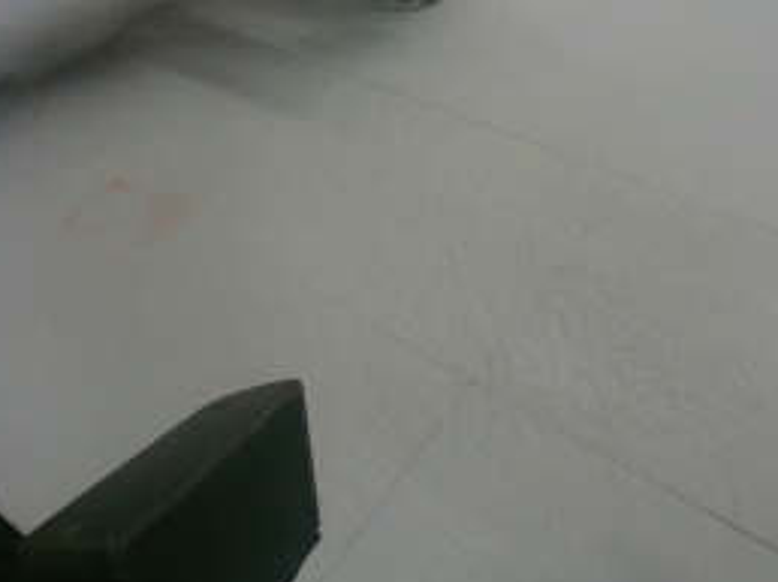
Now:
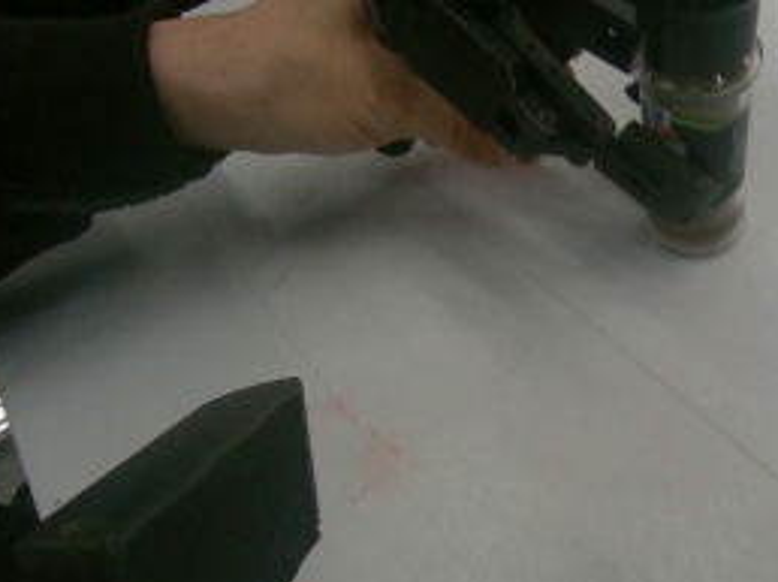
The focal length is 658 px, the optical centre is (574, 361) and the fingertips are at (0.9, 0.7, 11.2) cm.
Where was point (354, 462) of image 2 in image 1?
[138, 217]
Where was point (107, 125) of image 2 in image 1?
out of view
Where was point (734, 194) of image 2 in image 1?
out of view
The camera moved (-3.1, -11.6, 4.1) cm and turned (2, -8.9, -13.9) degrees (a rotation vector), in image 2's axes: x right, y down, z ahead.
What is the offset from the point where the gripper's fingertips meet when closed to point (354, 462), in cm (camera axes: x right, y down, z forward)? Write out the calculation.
In image 1: (138, 217)
Lens distortion: small
Corrected for the turn = (138, 217) rotated by (-2, 8.9, 13.9) degrees = (314, 171)
Shift in y = 171 - 462 = -291 px
Pixels from centre = 171 - 361 = -190 px
Depth = (focal length * move down - pixels from centre * move ahead) / shift = (658 * (-11.6) - (-190) * 4.1) / (-291) = (-7632.8 - (-779)) / (-291) = -6853.8 / (-291) = 23.6 cm
Right of the camera = (x - centre x) * depth / focal length = (354 - 574) * 23.6 / 658 = -7.9 cm
Down from the camera = (y - centre y) * depth / focal length = (462 - 361) * 23.6 / 658 = 3.6 cm
From the fingertips = (right, down, depth) - fingertips = (-7.9, 3.6, 23.6) - (0.9, 0.7, 11.2) = (-8.8, 2.9, 12.4) cm
Would the fingertips close on that exact spot? no
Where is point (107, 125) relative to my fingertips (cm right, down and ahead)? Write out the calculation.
In image 1: out of view, so can't triangulate
Depth by eye: about 24.0 cm
Right of the camera: about -17.3 cm
Down from the camera: about -8.7 cm
From the fingertips = (right, down, depth) - fingertips = (-17.3, -8.7, 24.0) - (0.9, 0.7, 11.2) = (-18.2, -9.4, 12.8) cm
Would the fingertips close on that exact spot? no
